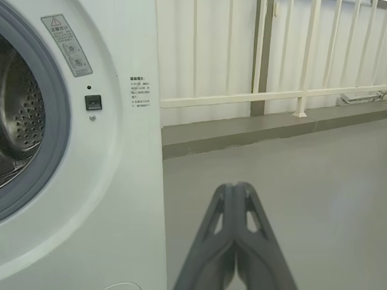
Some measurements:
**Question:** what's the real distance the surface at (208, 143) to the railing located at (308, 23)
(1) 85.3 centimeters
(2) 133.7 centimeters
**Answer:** 1

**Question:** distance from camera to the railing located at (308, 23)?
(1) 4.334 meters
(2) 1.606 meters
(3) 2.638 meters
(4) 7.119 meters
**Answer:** 2

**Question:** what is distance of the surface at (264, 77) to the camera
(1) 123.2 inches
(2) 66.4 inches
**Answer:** 2

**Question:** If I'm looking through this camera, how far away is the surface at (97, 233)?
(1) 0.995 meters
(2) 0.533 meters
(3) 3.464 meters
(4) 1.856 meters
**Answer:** 2

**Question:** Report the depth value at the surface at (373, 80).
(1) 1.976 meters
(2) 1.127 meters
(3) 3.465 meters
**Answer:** 1

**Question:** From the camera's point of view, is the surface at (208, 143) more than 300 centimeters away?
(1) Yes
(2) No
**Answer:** 2

